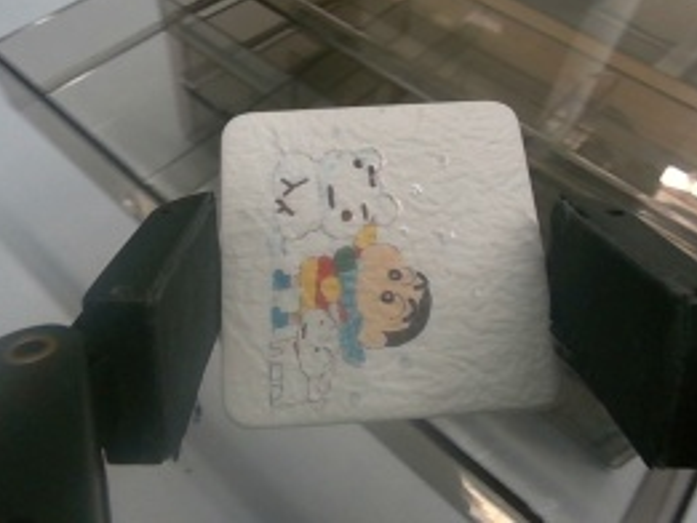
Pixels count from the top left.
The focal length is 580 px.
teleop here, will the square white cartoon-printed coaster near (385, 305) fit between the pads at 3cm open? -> Nope
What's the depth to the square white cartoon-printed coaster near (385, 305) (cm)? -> About 8.6cm
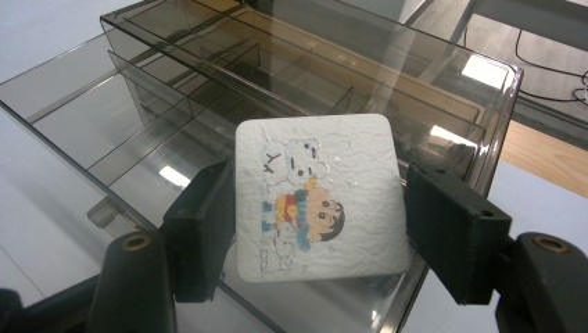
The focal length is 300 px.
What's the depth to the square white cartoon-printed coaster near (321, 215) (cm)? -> About 8.6cm
